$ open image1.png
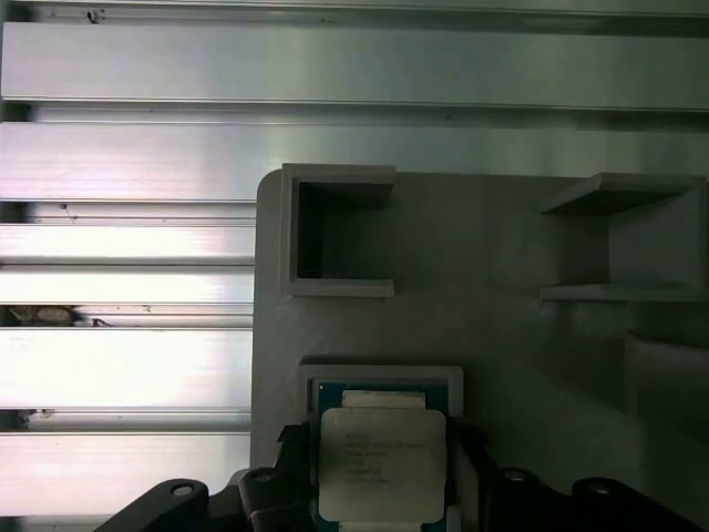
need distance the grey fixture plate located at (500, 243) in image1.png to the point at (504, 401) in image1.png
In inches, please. 2.3 inches
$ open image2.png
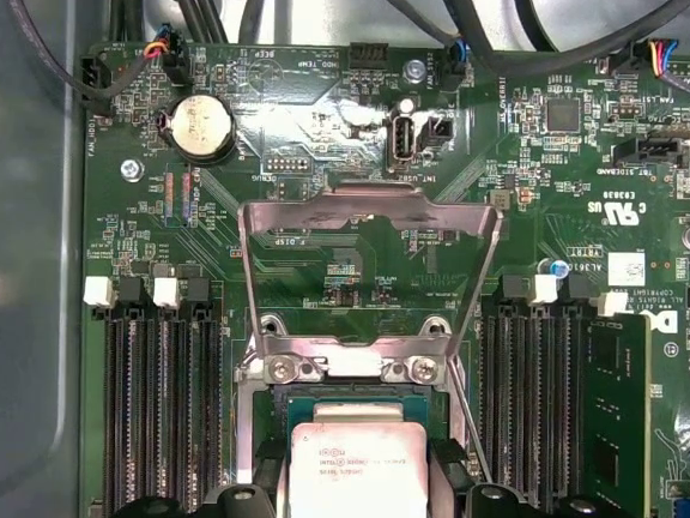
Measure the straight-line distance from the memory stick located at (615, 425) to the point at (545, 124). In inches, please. 4.0 inches
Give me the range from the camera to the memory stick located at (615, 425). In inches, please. 5.6 inches
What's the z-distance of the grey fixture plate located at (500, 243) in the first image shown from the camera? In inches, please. 6.5 inches
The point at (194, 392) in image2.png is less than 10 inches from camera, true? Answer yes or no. yes
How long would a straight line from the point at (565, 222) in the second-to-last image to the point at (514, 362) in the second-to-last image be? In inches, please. 2.2 inches
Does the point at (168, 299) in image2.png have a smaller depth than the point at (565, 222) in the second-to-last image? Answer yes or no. yes
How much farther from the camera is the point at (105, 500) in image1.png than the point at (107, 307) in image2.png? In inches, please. 0.9 inches
